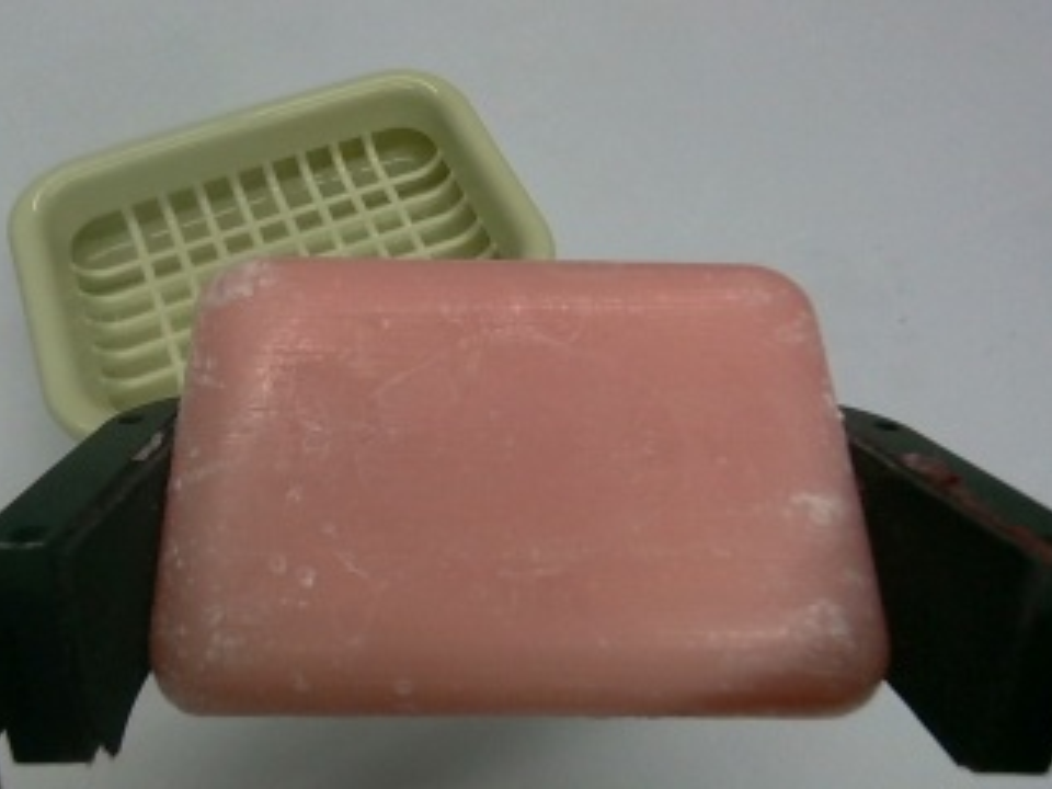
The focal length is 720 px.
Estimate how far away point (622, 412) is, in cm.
7.5
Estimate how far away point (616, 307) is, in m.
0.079
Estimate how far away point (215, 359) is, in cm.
7.7
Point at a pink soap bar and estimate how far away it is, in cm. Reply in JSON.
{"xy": [514, 501], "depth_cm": 7.1}
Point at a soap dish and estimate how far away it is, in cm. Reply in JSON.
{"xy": [359, 172], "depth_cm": 20.0}
